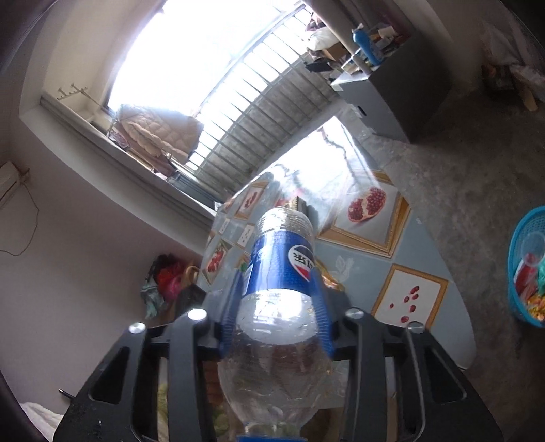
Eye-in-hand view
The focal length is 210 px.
Between the surface at (124, 222) and the surface at (359, 130), how far is it, in metres? Answer in JSON.
=> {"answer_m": 1.718}
Point to a fruit-print cloth, then give the depth in metres. Answer in JSON.
=> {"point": [425, 272], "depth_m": 0.165}
Say the depth of the surface at (408, 264). Report lengths in metres. Answer in JSON.
=> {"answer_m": 0.185}
nearer the camera? the surface at (392, 171) or the blue label
Answer in JSON.
=> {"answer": "blue label"}
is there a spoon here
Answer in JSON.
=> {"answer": false}
